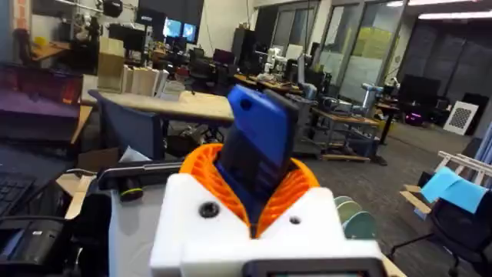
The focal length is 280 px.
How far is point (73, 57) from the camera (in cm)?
372.7
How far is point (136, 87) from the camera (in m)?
1.935
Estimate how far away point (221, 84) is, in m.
4.298
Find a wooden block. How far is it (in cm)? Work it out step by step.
Location: (111, 50)
Endpoints: (109, 90), (112, 38)
Span in the image = √((112 - 109)² + (90 - 38)²) = 52 px
Actual span ≈ 36.5 cm
Depth = focal length · actual span / span in the image = 280 · 36.5 / 52 = 196.5 cm
